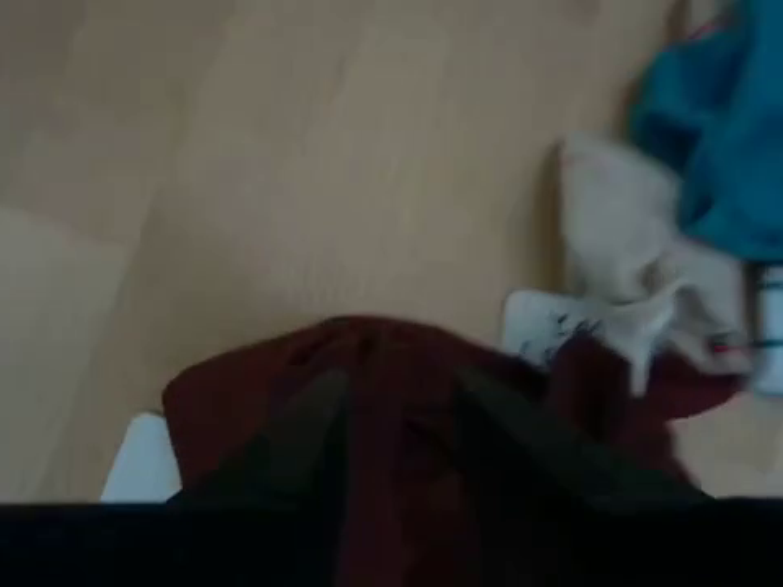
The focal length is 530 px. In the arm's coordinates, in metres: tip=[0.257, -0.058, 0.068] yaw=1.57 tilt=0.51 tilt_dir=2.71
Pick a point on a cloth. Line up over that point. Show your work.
Cloth: pixel (400, 424)
Going straight down, the gripper lands at: (336, 378)
Gap right in the image: about 0.020 m
Gap up in the image: about -0.015 m
Image right, in the arm's axes = (cos(yaw), sin(yaw)) = (cos(1.57), sin(1.57)) = (0.001, 1.000)
Image up, in the arm's axes = (-sin(yaw), cos(yaw)) = (-1.000, 0.001)
Move = gap right * image right + gap up * image up = 0.020 * (0.001, 1.000) + (-0.015) * (-1.000, 0.001) = (0.015, 0.020) m
New position = tip + move = (0.257, -0.058) + (0.015, 0.020) = (0.272, -0.038) m
Distance to move = sqrt(0.015^2 + 0.020^2) = 0.025 m
Already lined up (within 0.02 m)? 0.025 >= 0.02, so no
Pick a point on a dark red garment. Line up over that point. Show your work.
Dark red garment: pixel (382, 367)
Going straight down, the gripper lands at: (336, 378)
Gap right in the image: about 0.014 m
Gap up in the image: about 0.003 m
Image right, in the arm's axes = (cos(yaw), sin(yaw)) = (cos(1.57), sin(1.57)) = (0.001, 1.000)
Image up, in the arm's axes = (-sin(yaw), cos(yaw)) = (-1.000, 0.001)
Move = gap right * image right + gap up * image up = 0.014 * (0.001, 1.000) + 0.003 * (-1.000, 0.001) = (-0.003, 0.014) m
New position = tip + move = (0.257, -0.058) + (-0.003, 0.014) = (0.254, -0.044) m
Distance to move = sqrt((-0.003)^2 + 0.014^2) = 0.014 m
Already lined up (within 0.02 m)? 0.014 < 0.02, so yes
